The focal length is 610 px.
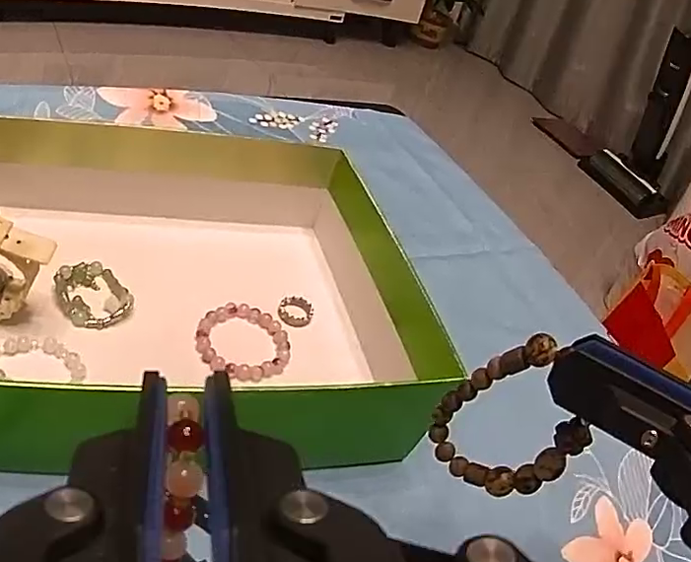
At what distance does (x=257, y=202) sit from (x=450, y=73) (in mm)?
2230

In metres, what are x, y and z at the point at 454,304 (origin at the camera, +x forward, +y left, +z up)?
(0.464, -0.085, -0.018)

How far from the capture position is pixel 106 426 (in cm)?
23.0

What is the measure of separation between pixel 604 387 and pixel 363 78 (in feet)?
6.58

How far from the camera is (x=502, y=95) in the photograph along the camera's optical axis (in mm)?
2457

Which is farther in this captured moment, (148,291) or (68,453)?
(148,291)

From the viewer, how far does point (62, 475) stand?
0.829 feet

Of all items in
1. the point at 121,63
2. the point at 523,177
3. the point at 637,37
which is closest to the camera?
the point at 121,63

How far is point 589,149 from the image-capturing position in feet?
7.34

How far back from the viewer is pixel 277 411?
257 millimetres

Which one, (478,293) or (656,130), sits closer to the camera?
(478,293)

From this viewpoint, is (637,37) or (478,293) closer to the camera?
(478,293)

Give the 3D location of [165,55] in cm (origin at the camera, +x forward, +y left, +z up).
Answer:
(167.9, 52.4, 68.2)

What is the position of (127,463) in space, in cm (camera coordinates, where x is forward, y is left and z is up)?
(8.8, 3.3, -2.9)

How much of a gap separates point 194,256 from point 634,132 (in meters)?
2.28

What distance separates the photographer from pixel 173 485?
0.382ft

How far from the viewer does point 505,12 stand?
261.0 centimetres

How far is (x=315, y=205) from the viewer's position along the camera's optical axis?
17.68 inches

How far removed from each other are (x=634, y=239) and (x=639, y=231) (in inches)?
3.66

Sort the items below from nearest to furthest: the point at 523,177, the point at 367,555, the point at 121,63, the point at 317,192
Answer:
the point at 367,555 < the point at 317,192 < the point at 121,63 < the point at 523,177

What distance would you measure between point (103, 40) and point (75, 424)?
1721 millimetres

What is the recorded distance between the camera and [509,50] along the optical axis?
8.700ft

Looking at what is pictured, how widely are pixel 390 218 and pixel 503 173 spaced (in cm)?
142.3
